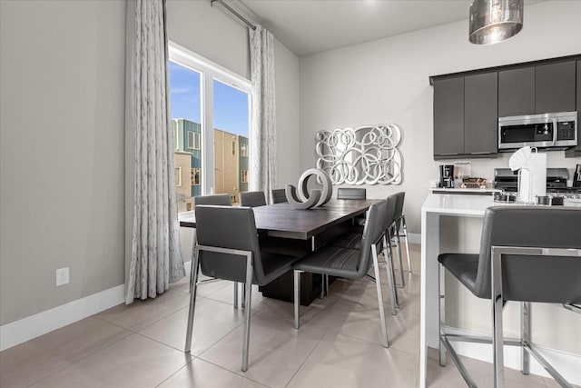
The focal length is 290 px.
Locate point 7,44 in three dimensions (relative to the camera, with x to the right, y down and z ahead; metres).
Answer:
(-1.76, -0.93, 1.79)

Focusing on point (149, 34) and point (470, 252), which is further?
point (149, 34)

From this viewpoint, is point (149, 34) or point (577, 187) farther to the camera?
point (577, 187)

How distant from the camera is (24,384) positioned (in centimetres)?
147

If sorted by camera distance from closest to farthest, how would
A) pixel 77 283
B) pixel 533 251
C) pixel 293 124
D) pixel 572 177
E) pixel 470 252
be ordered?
pixel 533 251 → pixel 470 252 → pixel 77 283 → pixel 572 177 → pixel 293 124

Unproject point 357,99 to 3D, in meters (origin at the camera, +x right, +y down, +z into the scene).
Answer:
(1.15, -1.63, 4.95)

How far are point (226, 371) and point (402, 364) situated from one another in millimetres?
970

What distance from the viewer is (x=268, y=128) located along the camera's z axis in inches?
167

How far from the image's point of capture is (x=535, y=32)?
12.4 feet

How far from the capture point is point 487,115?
374 centimetres

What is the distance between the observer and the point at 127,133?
2.45 metres

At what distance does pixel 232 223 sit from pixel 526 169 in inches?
61.6

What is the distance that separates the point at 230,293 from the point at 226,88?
2.69 metres

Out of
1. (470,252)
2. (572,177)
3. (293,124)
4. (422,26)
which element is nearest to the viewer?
(470,252)

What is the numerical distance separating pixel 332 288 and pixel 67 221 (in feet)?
7.31

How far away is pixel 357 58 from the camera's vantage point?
4.93 meters

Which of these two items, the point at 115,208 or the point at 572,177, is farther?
the point at 572,177

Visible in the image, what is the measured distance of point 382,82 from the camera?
4.73 meters

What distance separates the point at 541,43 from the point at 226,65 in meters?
4.12

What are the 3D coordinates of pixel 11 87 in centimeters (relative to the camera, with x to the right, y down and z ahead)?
(-176, -67, 180)

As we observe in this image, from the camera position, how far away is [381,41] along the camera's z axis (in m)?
4.72

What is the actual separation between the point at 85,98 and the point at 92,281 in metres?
1.41

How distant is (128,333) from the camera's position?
1956mm
